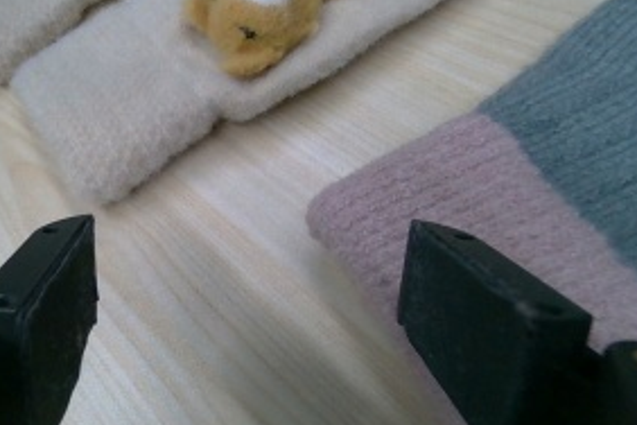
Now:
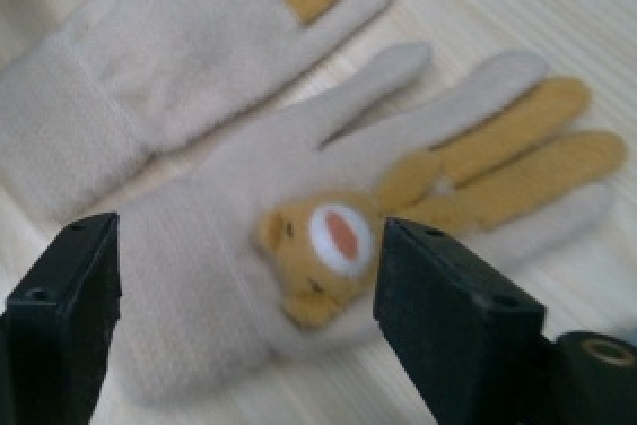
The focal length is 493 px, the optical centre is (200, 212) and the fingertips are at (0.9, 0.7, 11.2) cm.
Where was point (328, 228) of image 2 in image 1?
out of view
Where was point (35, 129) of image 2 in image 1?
out of view
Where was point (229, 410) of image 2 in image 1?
[184, 193]
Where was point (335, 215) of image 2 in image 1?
out of view
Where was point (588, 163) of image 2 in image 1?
out of view
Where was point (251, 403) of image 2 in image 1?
[208, 183]
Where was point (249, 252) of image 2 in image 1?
[182, 38]
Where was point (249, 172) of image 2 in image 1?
out of view
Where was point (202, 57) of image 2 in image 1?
out of view
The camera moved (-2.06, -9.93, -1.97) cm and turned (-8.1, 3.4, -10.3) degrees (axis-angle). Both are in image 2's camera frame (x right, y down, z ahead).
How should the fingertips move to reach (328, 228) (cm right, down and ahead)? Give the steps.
In image 1: out of view, so can't triangulate
Estimated depth ≈ 16.0 cm
Right of the camera = (x - centre x) * depth / focal length = (328 - 200) * 16.0 / 493 = 4.2 cm
Down from the camera = (y - centre y) * depth / focal length = (228 - 212) * 16.0 / 493 = 0.5 cm
Offset = (right, down, depth) - fingertips = (4.2, 0.5, 16.0) - (0.9, 0.7, 11.2) = (3.3, -0.2, 4.8) cm
Between the fingers? no
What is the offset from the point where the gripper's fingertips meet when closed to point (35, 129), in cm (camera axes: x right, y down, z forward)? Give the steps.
In image 1: out of view, so can't triangulate
Estimated depth ≈ 20.4 cm
Right of the camera = (x - centre x) * depth / focal length = (35 - 200) * 20.4 / 493 = -6.8 cm
Down from the camera = (y - centre y) * depth / focal length = (129 - 212) * 20.4 / 493 = -3.4 cm
Offset = (right, down, depth) - fingertips = (-6.8, -3.4, 20.4) - (0.9, 0.7, 11.2) = (-7.7, -4.1, 9.2) cm
Between the fingers? no
